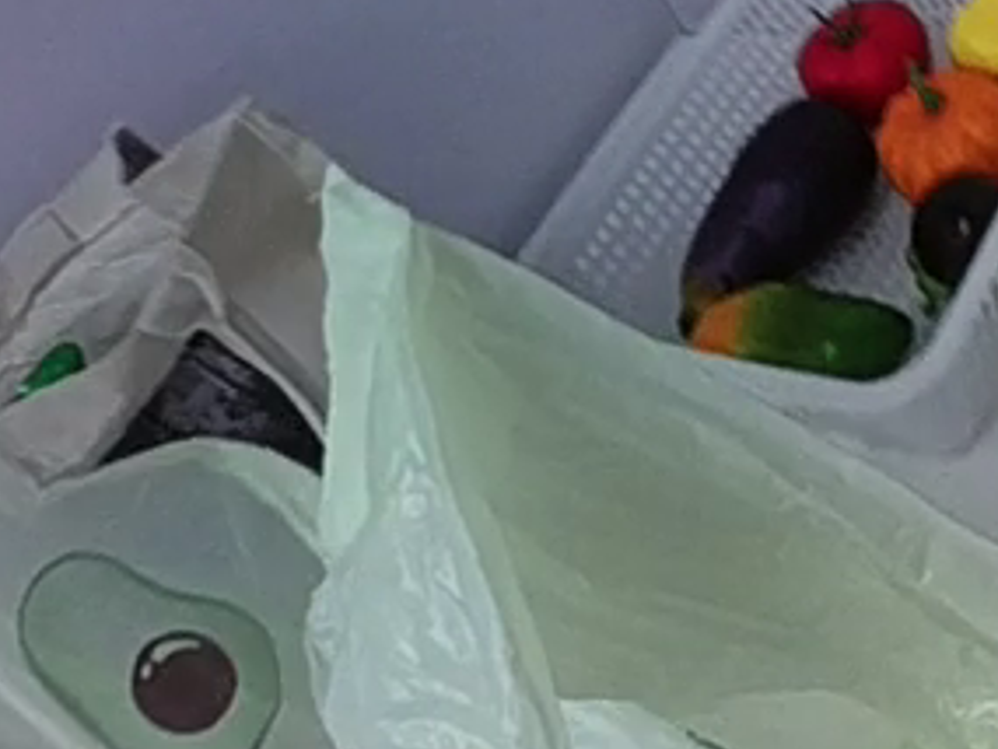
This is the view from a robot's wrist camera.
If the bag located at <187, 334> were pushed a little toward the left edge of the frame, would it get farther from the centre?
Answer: Yes
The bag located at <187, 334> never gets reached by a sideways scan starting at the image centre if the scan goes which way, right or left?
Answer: Right
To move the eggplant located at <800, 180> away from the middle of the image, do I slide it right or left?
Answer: Right
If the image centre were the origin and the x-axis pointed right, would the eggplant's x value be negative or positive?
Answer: Positive
